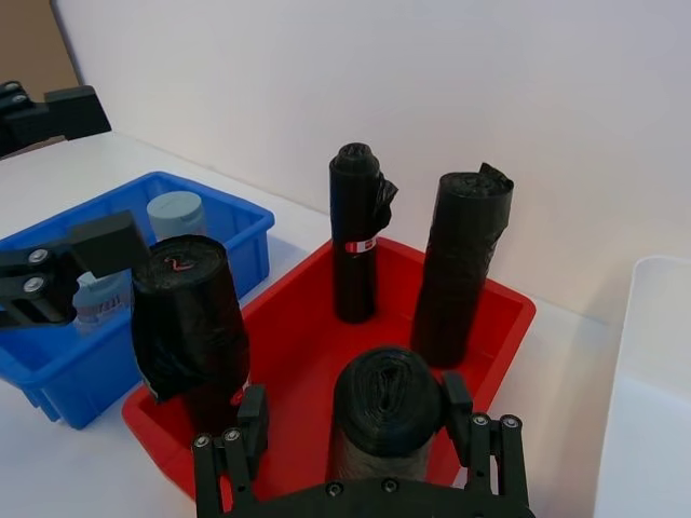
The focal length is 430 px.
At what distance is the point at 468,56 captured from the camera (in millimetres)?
352

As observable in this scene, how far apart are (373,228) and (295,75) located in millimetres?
233

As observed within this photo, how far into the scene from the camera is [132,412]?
24.2 centimetres

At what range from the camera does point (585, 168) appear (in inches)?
13.58

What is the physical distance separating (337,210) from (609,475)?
26.6 centimetres

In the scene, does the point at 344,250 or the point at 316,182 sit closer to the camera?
the point at 344,250

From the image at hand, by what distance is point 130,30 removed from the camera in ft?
1.903

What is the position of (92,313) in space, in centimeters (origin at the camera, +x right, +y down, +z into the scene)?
(-19.3, 4.2, 32.5)

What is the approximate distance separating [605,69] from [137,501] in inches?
17.22

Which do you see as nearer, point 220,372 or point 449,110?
point 220,372

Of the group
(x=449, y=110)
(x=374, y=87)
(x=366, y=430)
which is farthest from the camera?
(x=374, y=87)

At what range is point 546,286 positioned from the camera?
1.386ft

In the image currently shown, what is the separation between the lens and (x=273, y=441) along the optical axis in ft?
0.998

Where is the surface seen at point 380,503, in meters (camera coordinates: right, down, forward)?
(0.009, 0.059, 0.102)

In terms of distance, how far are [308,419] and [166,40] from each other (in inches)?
20.08

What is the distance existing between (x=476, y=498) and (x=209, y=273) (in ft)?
0.466

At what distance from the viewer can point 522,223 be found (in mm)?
404

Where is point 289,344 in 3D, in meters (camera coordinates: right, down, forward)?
(-0.046, 0.073, 0.363)

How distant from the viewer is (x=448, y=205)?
10.66 inches

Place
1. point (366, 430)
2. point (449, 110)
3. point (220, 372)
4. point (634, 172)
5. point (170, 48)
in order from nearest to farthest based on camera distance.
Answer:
1. point (366, 430)
2. point (220, 372)
3. point (634, 172)
4. point (449, 110)
5. point (170, 48)

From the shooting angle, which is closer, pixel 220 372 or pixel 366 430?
pixel 366 430

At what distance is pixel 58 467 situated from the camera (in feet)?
0.949

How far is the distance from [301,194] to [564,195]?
311mm
